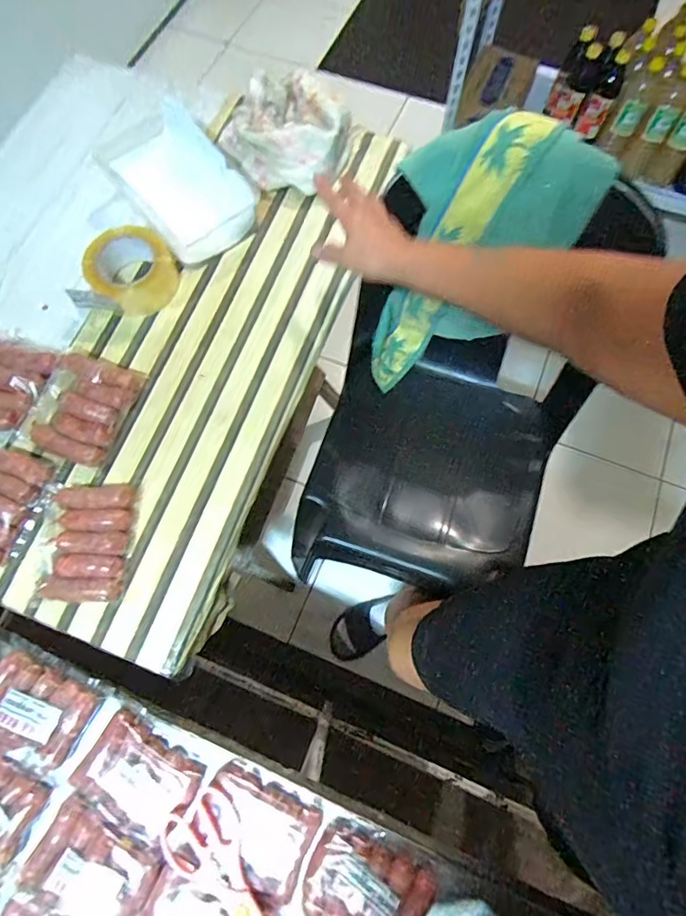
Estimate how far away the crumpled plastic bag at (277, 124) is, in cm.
72.1
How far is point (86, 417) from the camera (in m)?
0.608
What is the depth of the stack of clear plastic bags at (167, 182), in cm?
71.6
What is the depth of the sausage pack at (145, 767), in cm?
54.8
